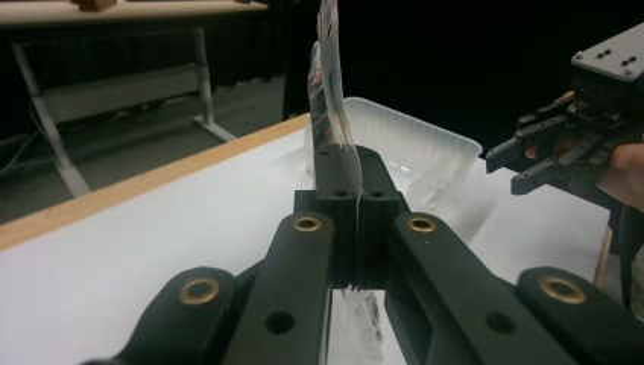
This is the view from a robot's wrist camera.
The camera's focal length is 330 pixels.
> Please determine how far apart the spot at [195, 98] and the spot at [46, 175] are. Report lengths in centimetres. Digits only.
109.0
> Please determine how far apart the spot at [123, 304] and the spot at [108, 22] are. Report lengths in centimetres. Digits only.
93.7
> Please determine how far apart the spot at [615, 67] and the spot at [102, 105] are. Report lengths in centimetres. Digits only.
181.0
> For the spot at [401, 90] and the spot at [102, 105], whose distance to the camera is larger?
spot at [102, 105]
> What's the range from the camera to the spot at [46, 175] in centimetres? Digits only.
153.3
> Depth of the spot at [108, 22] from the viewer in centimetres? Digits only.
93.1
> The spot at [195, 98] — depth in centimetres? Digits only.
237.8
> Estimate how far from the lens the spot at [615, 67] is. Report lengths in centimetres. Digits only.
28.2
